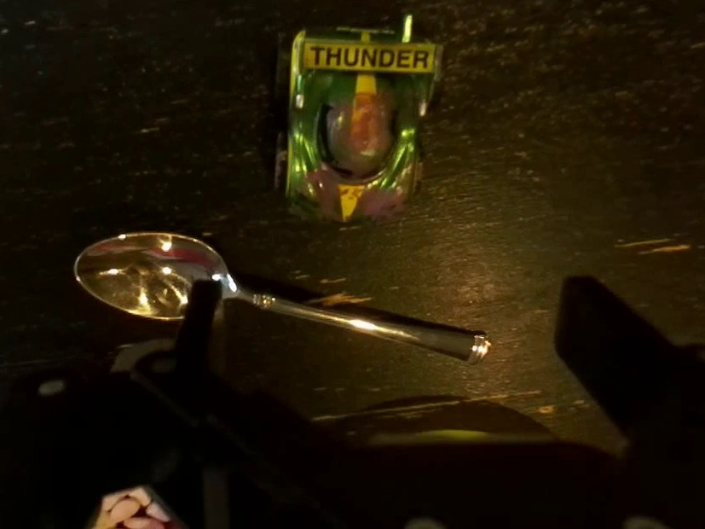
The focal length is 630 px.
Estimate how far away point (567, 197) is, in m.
0.281
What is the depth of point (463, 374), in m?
0.310
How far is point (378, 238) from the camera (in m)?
0.287
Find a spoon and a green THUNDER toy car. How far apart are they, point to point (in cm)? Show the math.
Spoon: at (141, 270), depth ≈ 27.5 cm
Green THUNDER toy car: at (357, 75), depth ≈ 23.0 cm
Difference in the image plane ≈ 11.7 cm
Depth difference = 27.5 - 23.0 = 4.5 cm
Distance = √(difference in the image plane² + depth difference²) = √(11.7² + 4.5²) = 12.5 cm
